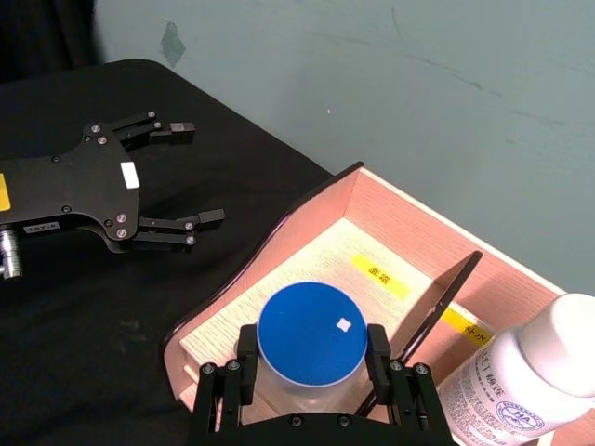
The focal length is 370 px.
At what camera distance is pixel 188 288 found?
0.344 meters

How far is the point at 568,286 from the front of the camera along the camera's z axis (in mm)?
380

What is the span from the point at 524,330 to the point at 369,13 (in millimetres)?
344

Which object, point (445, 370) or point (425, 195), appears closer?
point (445, 370)

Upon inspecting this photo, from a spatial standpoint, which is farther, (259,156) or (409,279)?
(259,156)

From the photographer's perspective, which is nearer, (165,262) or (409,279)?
(409,279)

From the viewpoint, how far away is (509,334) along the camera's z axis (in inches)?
6.69

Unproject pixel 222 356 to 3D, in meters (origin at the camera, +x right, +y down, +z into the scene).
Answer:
(-0.044, 0.081, 0.221)

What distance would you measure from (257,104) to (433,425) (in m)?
0.507

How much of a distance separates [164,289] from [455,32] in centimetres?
35.9

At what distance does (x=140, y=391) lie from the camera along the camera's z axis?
0.900 ft

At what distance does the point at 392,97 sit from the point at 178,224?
0.284 meters

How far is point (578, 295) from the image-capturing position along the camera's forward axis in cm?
15.1

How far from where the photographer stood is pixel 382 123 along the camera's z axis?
0.429 meters

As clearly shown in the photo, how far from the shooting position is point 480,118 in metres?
0.356

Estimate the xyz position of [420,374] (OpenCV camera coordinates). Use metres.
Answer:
(0.049, 0.059, 0.141)

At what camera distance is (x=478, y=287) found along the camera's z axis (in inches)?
10.38

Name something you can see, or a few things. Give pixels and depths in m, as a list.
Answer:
- blue lid [311, 335]: 0.158 m
- tiered storage box [280, 243]: 0.254 m
- white-capped bottle [521, 381]: 0.156 m
